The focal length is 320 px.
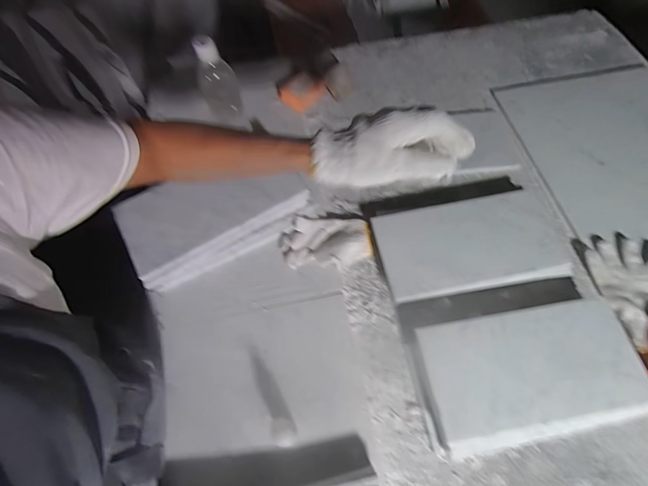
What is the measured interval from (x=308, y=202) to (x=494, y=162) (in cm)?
39.0

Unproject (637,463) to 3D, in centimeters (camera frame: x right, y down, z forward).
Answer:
(44.4, 31.2, 45.2)

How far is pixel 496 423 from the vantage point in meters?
0.440

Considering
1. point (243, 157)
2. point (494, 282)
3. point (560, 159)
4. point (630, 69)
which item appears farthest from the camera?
point (630, 69)

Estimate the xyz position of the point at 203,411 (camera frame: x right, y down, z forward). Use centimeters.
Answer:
(-18.0, 25.1, 47.6)

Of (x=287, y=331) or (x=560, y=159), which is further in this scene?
(x=560, y=159)

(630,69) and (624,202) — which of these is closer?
(624,202)

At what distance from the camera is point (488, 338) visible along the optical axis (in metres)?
0.471

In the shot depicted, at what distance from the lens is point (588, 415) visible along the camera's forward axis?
1.419 feet

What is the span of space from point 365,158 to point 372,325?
1.044 ft

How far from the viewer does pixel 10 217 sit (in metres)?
0.212

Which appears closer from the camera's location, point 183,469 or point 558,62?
point 183,469

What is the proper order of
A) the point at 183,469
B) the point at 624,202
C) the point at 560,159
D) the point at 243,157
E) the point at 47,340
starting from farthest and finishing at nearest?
1. the point at 560,159
2. the point at 624,202
3. the point at 183,469
4. the point at 243,157
5. the point at 47,340

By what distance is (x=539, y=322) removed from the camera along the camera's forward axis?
19.04 inches

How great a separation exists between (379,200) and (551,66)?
0.592 metres

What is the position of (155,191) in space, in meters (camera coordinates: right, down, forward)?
(-0.303, -0.093, 0.574)

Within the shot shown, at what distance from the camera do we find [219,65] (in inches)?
20.90

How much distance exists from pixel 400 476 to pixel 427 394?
0.374ft

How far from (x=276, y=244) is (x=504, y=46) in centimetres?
76.7

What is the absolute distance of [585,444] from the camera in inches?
18.10

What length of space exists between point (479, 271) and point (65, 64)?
167.6 cm

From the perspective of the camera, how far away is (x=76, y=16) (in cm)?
120.2

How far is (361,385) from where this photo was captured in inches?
19.36
